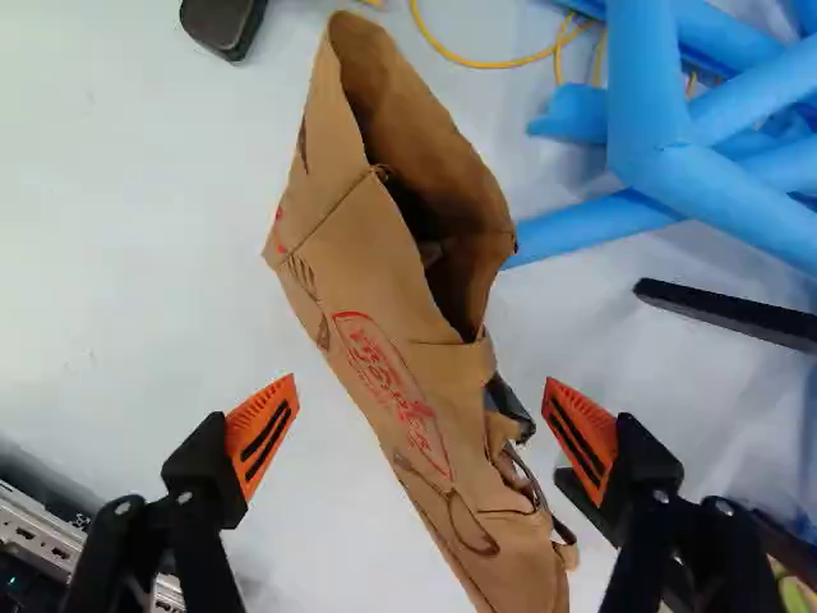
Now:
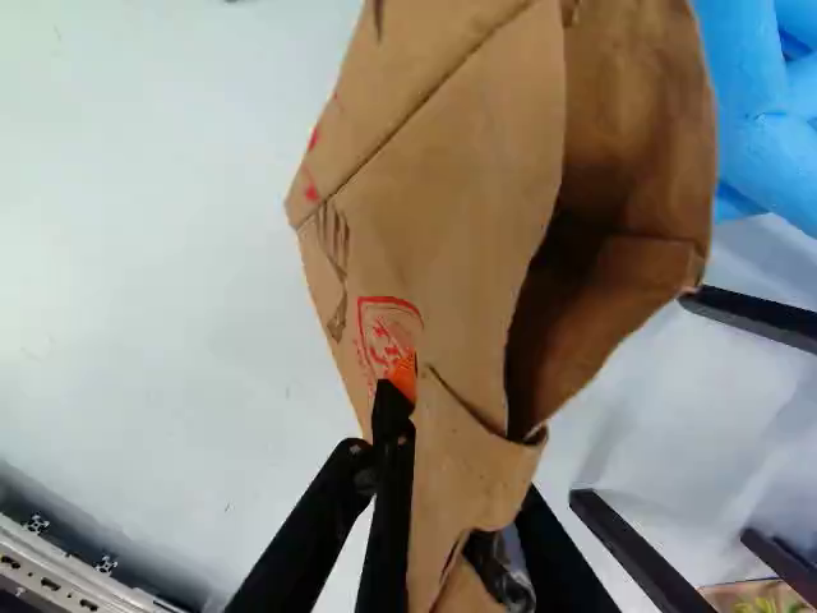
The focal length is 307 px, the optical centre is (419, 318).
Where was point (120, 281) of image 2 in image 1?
[157, 305]
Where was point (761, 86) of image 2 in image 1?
[665, 123]
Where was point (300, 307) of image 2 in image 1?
hidden
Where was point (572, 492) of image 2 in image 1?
[559, 469]
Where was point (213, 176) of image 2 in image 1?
[233, 214]
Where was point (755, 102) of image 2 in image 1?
[661, 138]
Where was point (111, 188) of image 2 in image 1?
[147, 228]
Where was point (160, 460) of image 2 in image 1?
hidden
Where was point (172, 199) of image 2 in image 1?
[199, 235]
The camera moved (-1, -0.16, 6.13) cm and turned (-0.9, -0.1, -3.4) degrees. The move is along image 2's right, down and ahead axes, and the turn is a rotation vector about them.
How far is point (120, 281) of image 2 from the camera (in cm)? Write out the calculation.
Match in image 1: (157, 305)
Lens distortion: small
With the camera's turn undone = (157, 305) rotated by (0.9, 0.1, 3.4) degrees = (159, 285)
Disparity in x = 159 - 120 = 39 px
Pixels from centre = 159 - 419 = -260 px
Depth = (focal length * move right - pixels from centre * move ahead) / disparity = (307 * (-1) - (-260) * 6.13) / 39 = (-307 - (-1593.8)) / 39 = 1286.8 / 39 = 33.0 cm
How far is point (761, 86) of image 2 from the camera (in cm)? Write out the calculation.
Match in image 1: (665, 123)
Lens distortion: too large to triangulate
Depth by eye: about 19.5 cm
